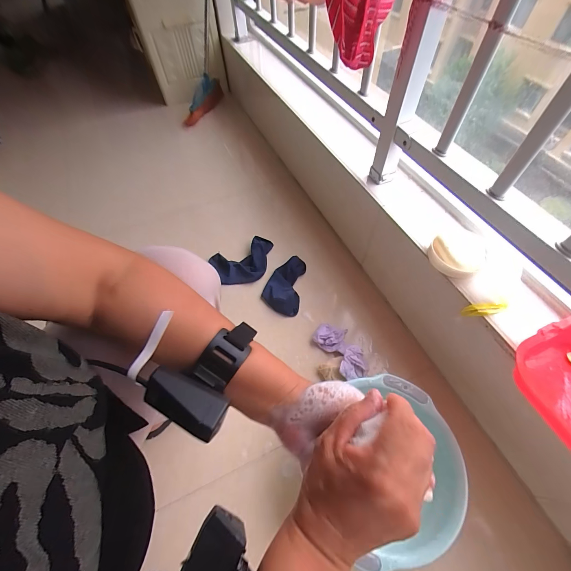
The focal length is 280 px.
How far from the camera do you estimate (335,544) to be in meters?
0.19

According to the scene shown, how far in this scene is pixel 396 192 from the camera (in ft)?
2.19

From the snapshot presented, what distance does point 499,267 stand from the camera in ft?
1.70

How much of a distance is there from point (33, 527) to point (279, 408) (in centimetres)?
17.0

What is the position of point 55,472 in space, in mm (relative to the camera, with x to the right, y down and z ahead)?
(-144, 117, 174)

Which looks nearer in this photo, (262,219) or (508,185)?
(508,185)

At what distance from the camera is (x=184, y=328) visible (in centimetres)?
25.5

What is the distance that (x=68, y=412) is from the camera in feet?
0.63

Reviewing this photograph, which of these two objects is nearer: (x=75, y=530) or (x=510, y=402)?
(x=75, y=530)

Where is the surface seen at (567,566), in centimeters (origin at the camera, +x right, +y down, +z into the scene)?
(48.8, 48.7, 48.0)

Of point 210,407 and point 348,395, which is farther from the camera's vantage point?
point 348,395

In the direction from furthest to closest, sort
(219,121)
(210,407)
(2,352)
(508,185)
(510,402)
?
(219,121)
(510,402)
(508,185)
(210,407)
(2,352)

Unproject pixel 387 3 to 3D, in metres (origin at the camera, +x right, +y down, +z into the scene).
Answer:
(0.168, -0.463, 0.462)

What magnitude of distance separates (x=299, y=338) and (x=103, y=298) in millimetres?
509

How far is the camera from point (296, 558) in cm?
18.5

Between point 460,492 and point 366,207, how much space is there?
2.028 ft

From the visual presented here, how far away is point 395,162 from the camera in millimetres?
646

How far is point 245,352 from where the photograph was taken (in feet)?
0.85

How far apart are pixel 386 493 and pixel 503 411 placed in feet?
1.65

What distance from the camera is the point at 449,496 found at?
45.7 cm

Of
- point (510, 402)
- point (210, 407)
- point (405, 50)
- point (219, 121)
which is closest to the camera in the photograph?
point (210, 407)

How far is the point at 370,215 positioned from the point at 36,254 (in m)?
0.68

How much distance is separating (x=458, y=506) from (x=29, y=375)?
59.3 centimetres
